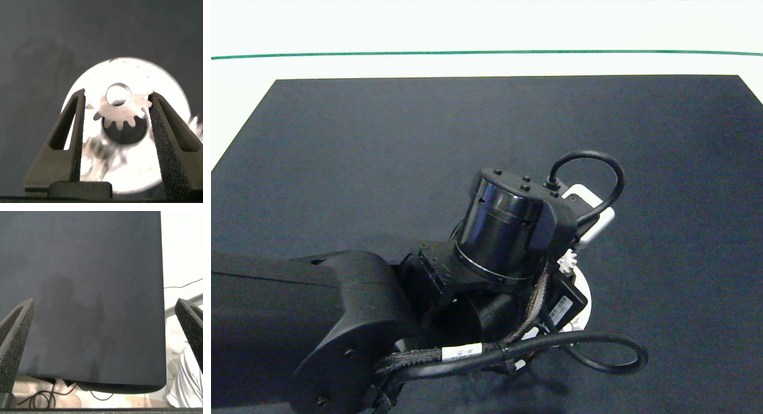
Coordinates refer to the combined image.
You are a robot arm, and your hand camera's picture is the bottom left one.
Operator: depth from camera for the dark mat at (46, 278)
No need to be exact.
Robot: 0.35 m
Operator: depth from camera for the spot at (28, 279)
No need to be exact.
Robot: 0.34 m
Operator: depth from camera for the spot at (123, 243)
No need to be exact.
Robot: 0.43 m
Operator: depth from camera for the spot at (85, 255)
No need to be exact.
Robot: 0.39 m
